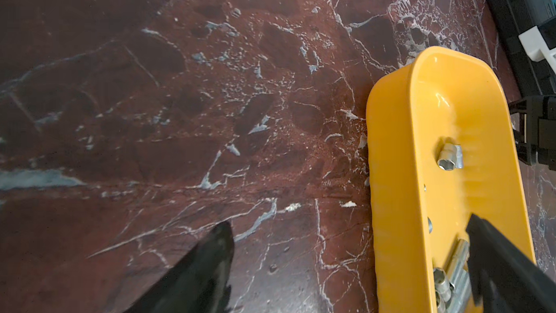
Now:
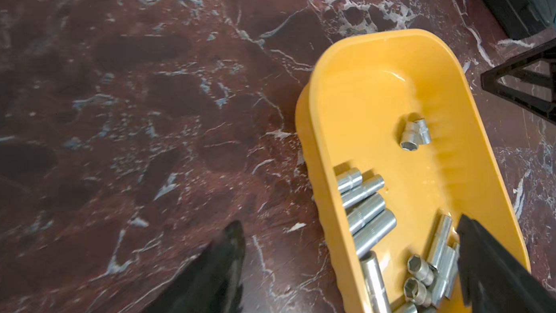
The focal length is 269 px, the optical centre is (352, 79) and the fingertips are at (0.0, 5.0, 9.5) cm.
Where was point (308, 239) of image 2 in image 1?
[356, 220]
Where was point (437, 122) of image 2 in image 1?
[471, 151]
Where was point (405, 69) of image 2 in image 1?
[452, 96]
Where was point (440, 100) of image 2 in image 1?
[478, 131]
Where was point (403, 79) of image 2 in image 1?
[448, 105]
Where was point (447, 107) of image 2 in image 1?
[483, 138]
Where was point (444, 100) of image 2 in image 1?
[482, 131]
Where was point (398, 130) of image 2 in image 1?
[436, 148]
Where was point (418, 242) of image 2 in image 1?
[440, 258]
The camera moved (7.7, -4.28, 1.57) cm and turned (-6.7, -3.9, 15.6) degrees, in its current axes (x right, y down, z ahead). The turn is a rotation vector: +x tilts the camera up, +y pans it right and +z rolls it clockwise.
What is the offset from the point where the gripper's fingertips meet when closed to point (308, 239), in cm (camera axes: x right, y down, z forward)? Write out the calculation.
Same point in image 1: (356, 220)
Lens distortion: small
Corrected for the turn = (356, 220) rotated by (6.7, 3.9, -15.6) degrees = (406, 175)
Shift in x = 406 - 308 = 98 px
Pixels from centre = 406 - 352 = 54 px
Depth = (focal length * move right - pixels from centre * move ahead) / shift = (269 * 7.7 - 54 * 1.57) / 98 = (2071.3 - 84.78) / 98 = 1986.52 / 98 = 20.3 cm
Right of the camera ~ -3.3 cm
Down from the camera ~ 11.3 cm
Offset = (right, down, depth) - fingertips = (-3.3, 11.3, 20.3) - (0.0, 5.0, 9.5) = (-3.3, 6.3, 10.8) cm
Would closing now pinch that exact spot? no
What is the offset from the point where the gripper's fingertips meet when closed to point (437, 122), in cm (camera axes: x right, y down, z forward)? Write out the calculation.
Same point in image 1: (471, 151)
Lens distortion: small
Corrected for the turn = (471, 151) rotated by (6.7, 3.9, -15.6) degrees = (502, 83)
Shift in x = 502 - 437 = 65 px
Pixels from centre = 502 - 352 = 150 px
Depth = (focal length * move right - pixels from centre * move ahead) / shift = (269 * 7.7 - 150 * 1.57) / 65 = (2071.3 - 235.5) / 65 = 1835.8 / 65 = 28.2 cm
Right of the camera ~ 8.9 cm
Down from the camera ~ 4.2 cm
Offset = (right, down, depth) - fingertips = (8.9, 4.2, 28.2) - (0.0, 5.0, 9.5) = (8.9, -0.8, 18.7) cm
Would closing now pinch that exact spot? no
